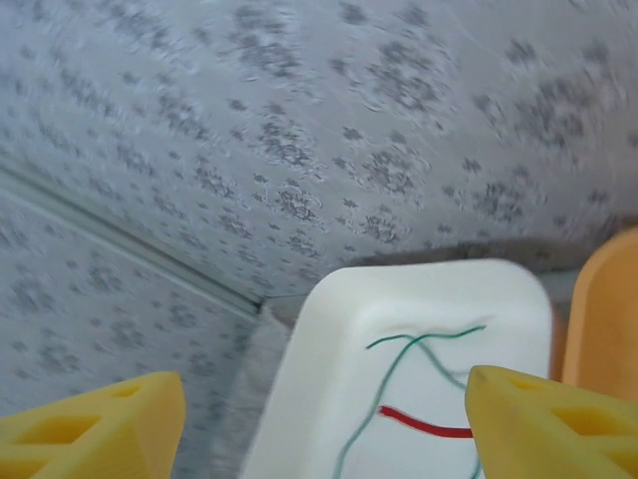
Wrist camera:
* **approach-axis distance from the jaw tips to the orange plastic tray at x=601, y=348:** 0.13 m.
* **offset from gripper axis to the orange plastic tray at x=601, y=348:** Right by 0.18 m / down by 0.10 m.
